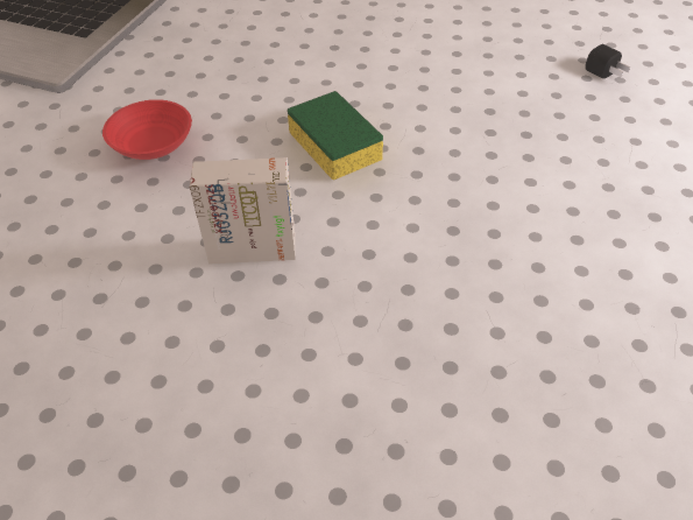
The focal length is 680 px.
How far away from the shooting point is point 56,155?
2.159 ft

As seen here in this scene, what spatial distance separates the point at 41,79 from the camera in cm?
72.3

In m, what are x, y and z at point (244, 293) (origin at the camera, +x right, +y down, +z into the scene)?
(-0.081, 0.026, 0.542)

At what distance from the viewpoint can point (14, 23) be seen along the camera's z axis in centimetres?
80.0

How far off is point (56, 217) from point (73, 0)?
36.9cm

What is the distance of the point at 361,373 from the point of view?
0.491 meters

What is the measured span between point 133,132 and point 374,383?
364 millimetres

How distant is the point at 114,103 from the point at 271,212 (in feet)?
0.969

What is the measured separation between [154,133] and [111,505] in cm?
37.2

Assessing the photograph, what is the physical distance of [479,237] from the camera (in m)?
0.579

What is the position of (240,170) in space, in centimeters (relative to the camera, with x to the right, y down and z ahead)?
(-7.9, -6.6, 50.8)

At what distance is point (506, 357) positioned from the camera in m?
0.498

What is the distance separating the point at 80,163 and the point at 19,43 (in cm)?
22.7

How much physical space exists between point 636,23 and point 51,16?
27.09 inches

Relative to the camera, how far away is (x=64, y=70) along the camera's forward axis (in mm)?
734

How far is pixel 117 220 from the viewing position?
0.598 meters

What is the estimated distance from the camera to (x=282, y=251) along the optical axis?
1.820 ft

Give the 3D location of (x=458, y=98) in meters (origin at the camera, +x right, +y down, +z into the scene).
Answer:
(0.116, -0.167, 0.710)
